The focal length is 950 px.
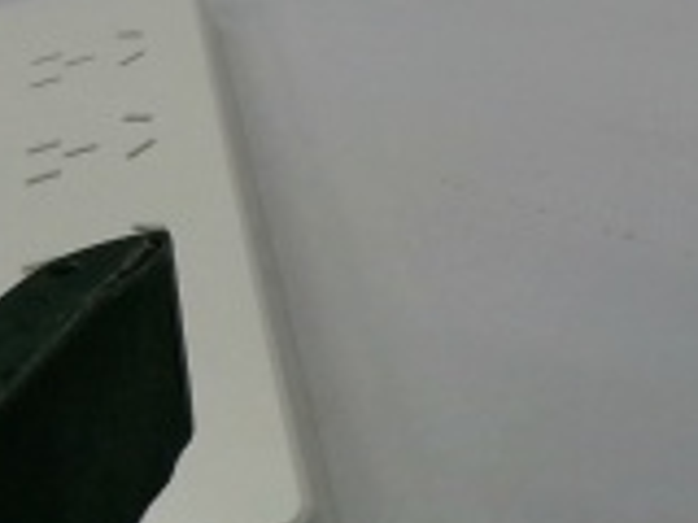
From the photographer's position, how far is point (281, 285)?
23.0 centimetres

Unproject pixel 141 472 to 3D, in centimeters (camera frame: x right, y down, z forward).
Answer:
(-1.8, 1.8, 8.9)

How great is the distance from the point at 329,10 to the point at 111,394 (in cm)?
25.0

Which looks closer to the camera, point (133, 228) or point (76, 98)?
point (133, 228)

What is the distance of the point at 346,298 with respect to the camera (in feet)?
0.725

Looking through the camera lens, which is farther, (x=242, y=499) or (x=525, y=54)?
(x=525, y=54)

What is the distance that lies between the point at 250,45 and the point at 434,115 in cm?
7.8

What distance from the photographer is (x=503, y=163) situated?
0.792 feet

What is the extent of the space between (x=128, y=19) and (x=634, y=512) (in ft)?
0.661

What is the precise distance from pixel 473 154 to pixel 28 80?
4.83 inches

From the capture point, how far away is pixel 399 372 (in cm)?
20.2

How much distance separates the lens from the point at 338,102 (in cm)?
27.7

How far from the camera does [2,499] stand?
7.2 centimetres

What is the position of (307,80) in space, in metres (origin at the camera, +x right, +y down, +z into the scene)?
(-0.011, -0.055, 0.289)

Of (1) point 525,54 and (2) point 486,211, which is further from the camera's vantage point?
(1) point 525,54

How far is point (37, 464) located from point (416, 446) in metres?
0.120

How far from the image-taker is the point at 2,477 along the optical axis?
0.072m

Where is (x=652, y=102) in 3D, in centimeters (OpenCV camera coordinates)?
(8.1, -4.3, 24.4)

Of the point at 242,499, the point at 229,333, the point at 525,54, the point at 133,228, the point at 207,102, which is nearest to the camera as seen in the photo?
the point at 242,499

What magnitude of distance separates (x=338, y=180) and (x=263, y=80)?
0.060 meters

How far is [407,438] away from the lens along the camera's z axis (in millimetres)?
190

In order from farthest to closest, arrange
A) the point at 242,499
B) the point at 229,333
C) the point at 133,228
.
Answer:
the point at 133,228
the point at 229,333
the point at 242,499

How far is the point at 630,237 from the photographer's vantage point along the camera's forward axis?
8.33 inches
